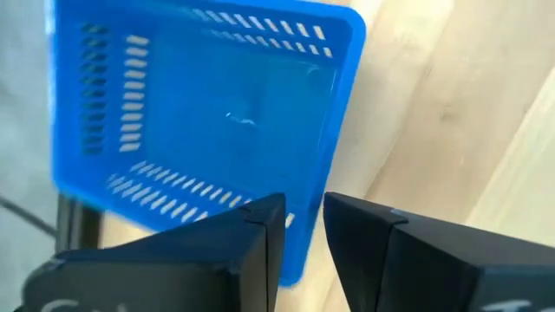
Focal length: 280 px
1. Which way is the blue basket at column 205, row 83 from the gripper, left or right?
The answer is left.
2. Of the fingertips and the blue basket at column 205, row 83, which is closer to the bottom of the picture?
The fingertips are nearer the bottom of the picture than the blue basket at column 205, row 83.
